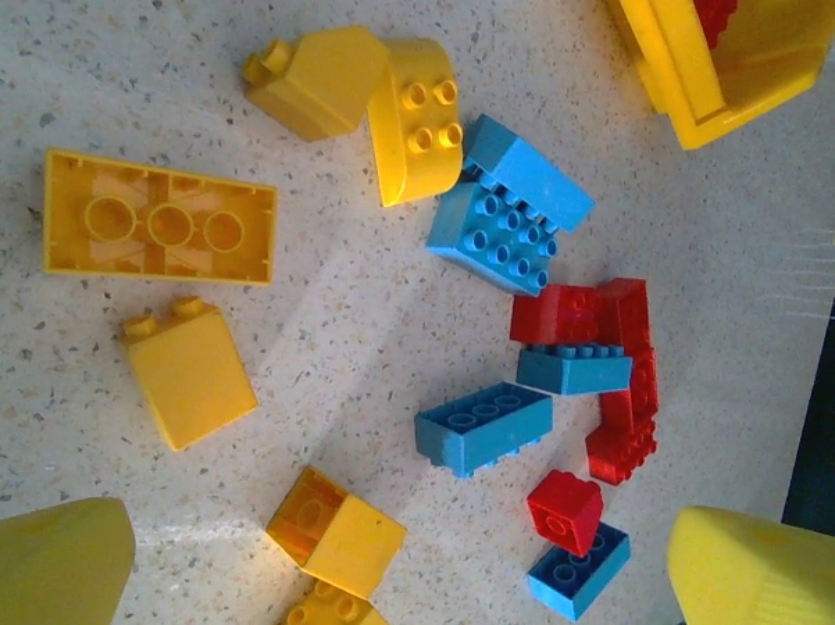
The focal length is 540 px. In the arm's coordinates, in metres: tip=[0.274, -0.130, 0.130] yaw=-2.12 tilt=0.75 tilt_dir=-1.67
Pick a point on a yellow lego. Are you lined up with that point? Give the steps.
Yellow lego: pixel (120, 218)
Going straight down, the gripper lands at: (191, 395)
Offset right in the picture: about -0.017 m
Offset up in the picture: about 0.055 m
Picture right, in the arm's axes = (cos(yaw), sin(yaw)) = (cos(-2.12), sin(-2.12)) = (-0.522, -0.853)
Picture up, in the arm's axes = (-sin(yaw), cos(yaw)) = (0.853, -0.522)
Move = offset right * picture right + offset up * picture up = -0.017 * (-0.522, -0.853) + 0.055 * (0.853, -0.522) = (0.056, -0.014) m
Target = tip + move = (0.274, -0.130) + (0.056, -0.014) = (0.330, -0.144) m
Distance to move = sqrt(0.056^2 + (-0.014)^2) = 0.058 m
Lined up (within 0.02 m)? 0.058 >= 0.02, so no
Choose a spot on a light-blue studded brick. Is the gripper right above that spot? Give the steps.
Light-blue studded brick: pixel (509, 167)
Going straight down, the gripper lands at: (191, 395)
Offset right in the picture: about 0.130 m
Offset up in the picture: about 0.078 m
Picture right, in the arm's axes = (cos(yaw), sin(yaw)) = (cos(-2.12), sin(-2.12)) = (-0.522, -0.853)
Picture up, in the arm's axes = (-sin(yaw), cos(yaw)) = (0.853, -0.522)
Move = offset right * picture right + offset up * picture up = 0.130 * (-0.522, -0.853) + 0.078 * (0.853, -0.522) = (-0.001, -0.152) m
Target = tip + move = (0.274, -0.130) + (-0.001, -0.152) = (0.273, -0.282) m
Distance to move = sqrt((-0.001)^2 + (-0.152)^2) = 0.152 m
Lined up (within 0.02 m)? 0.152 >= 0.02, so no
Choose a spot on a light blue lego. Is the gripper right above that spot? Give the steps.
Light blue lego: pixel (466, 434)
Going straight down, the gripper lands at: (191, 395)
Offset right in the picture: about 0.110 m
Offset up in the picture: about -0.034 m
Picture right, in the arm's axes = (cos(yaw), sin(yaw)) = (cos(-2.12), sin(-2.12)) = (-0.522, -0.853)
Picture up, in the arm's axes = (-sin(yaw), cos(yaw)) = (0.853, -0.522)
Move = offset right * picture right + offset up * picture up = 0.110 * (-0.522, -0.853) + (-0.034) * (0.853, -0.522) = (-0.086, -0.076) m
Target = tip + move = (0.274, -0.130) + (-0.086, -0.076) = (0.188, -0.206) m
Distance to move = sqrt((-0.086)^2 + (-0.076)^2) = 0.115 m
Lined up (within 0.02 m)? 0.115 >= 0.02, so no
